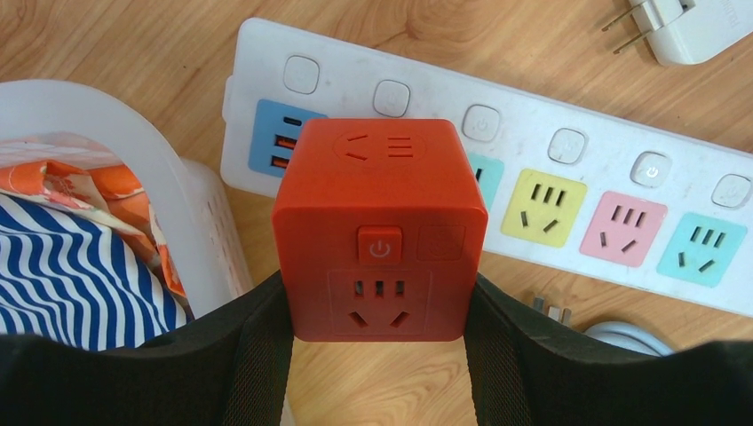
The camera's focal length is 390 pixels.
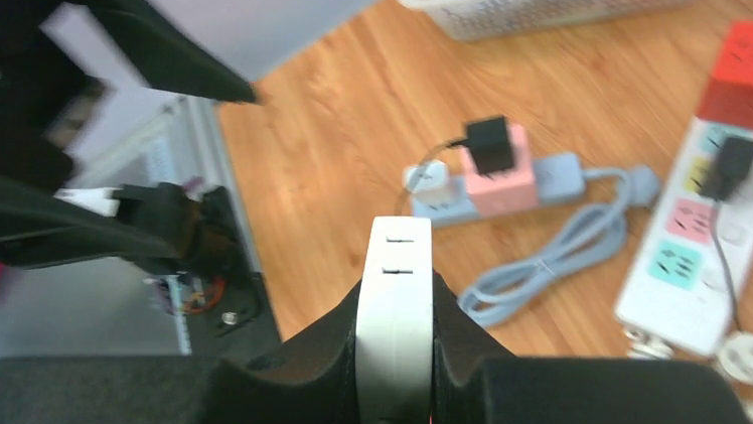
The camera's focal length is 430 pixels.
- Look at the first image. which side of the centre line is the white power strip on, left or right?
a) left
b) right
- b
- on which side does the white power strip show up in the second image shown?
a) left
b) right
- b
